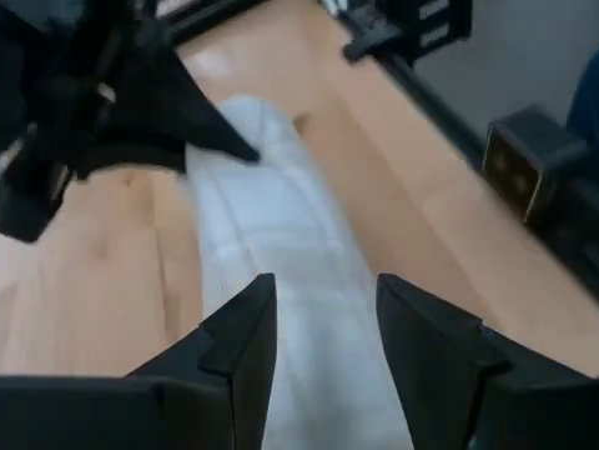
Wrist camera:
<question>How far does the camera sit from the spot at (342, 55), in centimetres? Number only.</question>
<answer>42.7</answer>
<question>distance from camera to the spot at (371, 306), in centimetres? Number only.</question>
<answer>19.7</answer>
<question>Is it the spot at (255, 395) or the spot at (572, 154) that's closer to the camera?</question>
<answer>spot at (255, 395)</answer>
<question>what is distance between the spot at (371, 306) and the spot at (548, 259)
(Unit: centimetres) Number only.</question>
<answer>11.5</answer>
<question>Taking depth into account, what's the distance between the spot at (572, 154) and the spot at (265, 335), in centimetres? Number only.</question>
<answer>19.7</answer>
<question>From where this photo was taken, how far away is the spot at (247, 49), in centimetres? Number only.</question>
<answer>50.9</answer>
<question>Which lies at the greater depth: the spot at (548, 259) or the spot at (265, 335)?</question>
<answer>spot at (548, 259)</answer>
